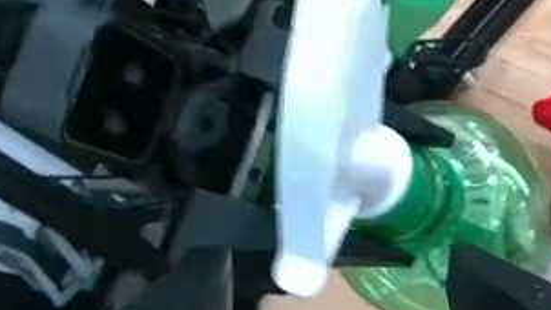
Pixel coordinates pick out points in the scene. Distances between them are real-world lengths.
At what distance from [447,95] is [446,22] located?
142 millimetres

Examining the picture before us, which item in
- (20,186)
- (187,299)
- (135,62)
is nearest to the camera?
(187,299)

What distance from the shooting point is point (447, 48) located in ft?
2.475

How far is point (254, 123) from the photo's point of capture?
0.756ft

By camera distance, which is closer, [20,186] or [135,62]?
[135,62]

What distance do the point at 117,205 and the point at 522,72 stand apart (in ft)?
1.579

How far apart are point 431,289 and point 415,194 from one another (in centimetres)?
4.3

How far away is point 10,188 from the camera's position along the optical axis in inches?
25.25

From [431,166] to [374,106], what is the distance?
0.128ft

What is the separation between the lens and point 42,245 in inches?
113.02

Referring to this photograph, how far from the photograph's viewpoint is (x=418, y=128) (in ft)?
0.578

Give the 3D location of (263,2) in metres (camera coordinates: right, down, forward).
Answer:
(-0.004, -0.058, 0.226)

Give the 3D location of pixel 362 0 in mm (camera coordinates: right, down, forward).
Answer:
(20, -35, 133)

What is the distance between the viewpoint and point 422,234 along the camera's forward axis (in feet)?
0.598

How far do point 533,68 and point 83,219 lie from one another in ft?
1.727

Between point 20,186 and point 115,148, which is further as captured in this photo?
point 20,186

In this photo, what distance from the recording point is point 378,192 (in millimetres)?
160

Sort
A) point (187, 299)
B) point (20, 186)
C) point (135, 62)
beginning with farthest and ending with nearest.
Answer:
1. point (20, 186)
2. point (135, 62)
3. point (187, 299)

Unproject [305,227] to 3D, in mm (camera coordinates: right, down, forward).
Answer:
(7, 18, 143)

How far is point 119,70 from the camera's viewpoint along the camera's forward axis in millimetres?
209

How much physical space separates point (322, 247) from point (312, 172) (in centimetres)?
1.9

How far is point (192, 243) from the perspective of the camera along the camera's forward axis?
0.210 metres
